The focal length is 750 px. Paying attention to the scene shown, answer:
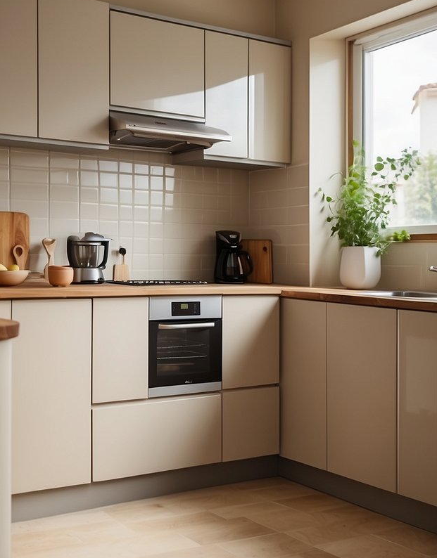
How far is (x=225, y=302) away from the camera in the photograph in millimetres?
3453

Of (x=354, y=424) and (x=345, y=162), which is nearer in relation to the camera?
(x=354, y=424)

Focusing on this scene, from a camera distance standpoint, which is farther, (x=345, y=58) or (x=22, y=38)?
(x=345, y=58)

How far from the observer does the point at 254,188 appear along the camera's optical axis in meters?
4.41

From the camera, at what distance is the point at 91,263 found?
3647 millimetres

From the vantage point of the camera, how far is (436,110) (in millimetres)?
3701

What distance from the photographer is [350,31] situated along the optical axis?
3.99 metres

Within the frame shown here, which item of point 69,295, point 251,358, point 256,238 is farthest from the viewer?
point 256,238

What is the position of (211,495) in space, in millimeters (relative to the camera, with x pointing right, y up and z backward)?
(-32, -981, -3339)

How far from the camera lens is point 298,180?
4.09 meters

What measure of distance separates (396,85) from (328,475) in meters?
2.02

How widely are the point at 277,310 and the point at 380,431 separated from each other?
0.83m

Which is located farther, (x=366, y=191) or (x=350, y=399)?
(x=366, y=191)

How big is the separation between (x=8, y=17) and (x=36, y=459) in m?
1.88

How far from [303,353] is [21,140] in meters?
1.60

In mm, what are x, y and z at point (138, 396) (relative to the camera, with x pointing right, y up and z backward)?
(-348, -508, -3210)

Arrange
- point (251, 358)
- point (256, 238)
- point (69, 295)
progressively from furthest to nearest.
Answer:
point (256, 238) → point (251, 358) → point (69, 295)

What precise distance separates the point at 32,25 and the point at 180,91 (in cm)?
80

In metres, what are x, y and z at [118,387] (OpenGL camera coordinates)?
(-0.43, -0.46, -3.15)

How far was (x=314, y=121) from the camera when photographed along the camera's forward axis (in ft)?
13.3

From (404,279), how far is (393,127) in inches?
31.4

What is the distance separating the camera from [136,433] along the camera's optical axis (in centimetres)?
321

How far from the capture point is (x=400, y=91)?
3907mm
